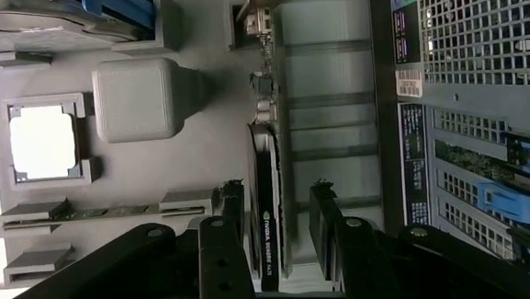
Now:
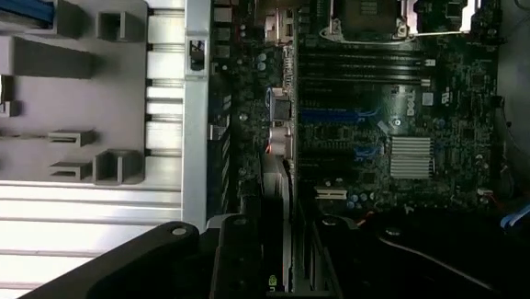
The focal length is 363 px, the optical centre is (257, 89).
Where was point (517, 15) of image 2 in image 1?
out of view
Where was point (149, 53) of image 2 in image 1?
[287, 61]
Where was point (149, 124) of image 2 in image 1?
[296, 166]
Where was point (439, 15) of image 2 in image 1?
out of view
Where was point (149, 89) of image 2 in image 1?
[292, 114]
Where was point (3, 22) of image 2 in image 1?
[91, 36]
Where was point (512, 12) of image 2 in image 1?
out of view
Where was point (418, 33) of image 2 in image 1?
out of view
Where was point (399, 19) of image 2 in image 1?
out of view
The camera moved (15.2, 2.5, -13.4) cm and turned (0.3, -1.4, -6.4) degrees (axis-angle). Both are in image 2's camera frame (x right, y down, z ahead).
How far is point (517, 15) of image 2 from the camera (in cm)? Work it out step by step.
Match in image 1: out of view, so can't triangulate
Estimated depth ≈ 39.5 cm
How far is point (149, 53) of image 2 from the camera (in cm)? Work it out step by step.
Match in image 1: (287, 61)
Lens distortion: small
Without the rotation = (287, 61) rotated by (-0.3, 1.4, 6.4) degrees = (299, 67)
Parallax in x = 299 − 149 = 150 px
Pixels from centre = 299 − 257 = 42 px
Depth = (focal length × move right − pixels from centre × move ahead) ÷ parallax = (363 × 15.2 − 42 × (-13.4)) ÷ 150 = (5517.6 − (-562.8)) ÷ 150 = 6080.4 ÷ 150 = 40.5 cm
